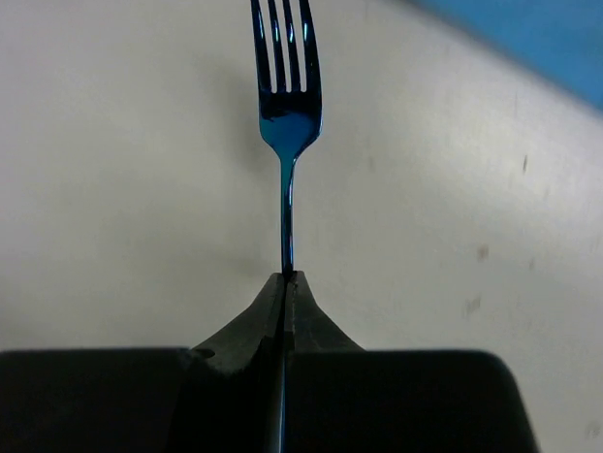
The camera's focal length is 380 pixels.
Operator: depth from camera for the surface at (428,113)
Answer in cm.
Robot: 18.3
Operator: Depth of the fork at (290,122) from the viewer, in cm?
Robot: 14.2
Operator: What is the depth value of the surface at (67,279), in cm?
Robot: 20.8
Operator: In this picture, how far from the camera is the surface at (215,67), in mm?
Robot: 191
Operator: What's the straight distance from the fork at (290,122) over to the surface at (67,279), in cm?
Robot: 15.6
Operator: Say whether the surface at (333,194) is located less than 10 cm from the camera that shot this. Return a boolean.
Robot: false
